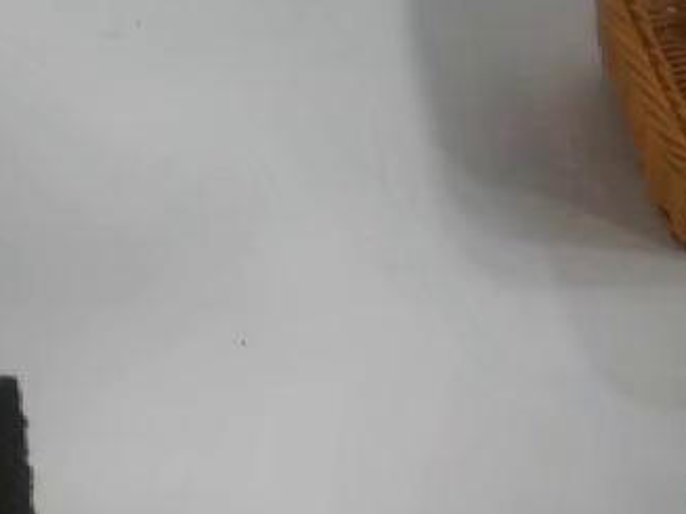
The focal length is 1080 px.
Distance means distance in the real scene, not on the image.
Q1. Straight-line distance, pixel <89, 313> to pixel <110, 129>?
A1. roughly 4.0in

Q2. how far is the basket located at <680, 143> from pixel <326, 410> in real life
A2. They're about 6.4in apart.

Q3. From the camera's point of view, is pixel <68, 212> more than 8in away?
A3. yep

